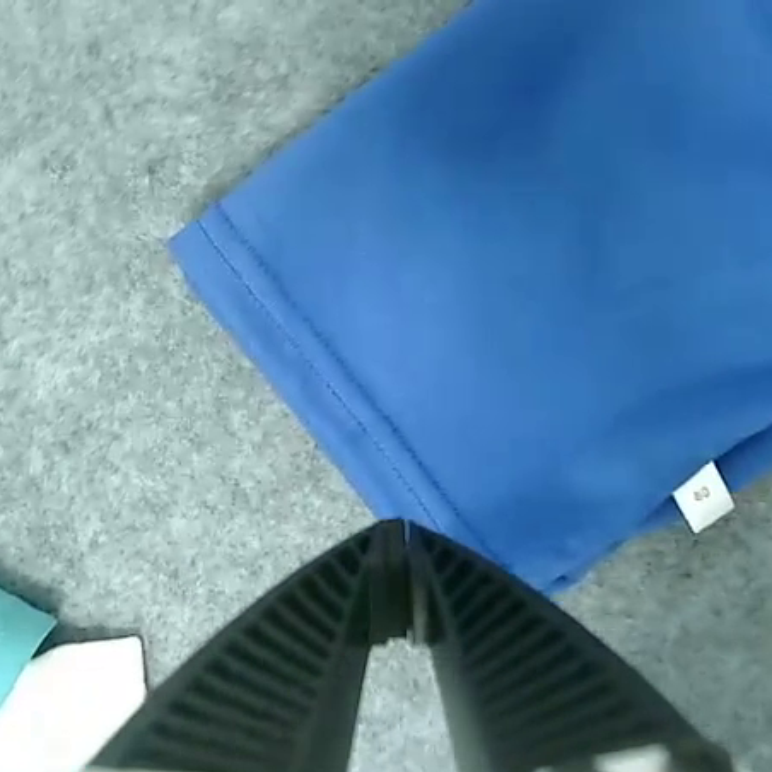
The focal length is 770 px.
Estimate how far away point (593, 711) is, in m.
0.09
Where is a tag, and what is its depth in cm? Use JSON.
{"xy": [702, 499], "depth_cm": 22.8}
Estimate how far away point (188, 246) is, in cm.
22.0
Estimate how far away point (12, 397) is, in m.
0.23
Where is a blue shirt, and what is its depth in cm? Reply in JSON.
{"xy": [625, 257], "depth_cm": 21.5}
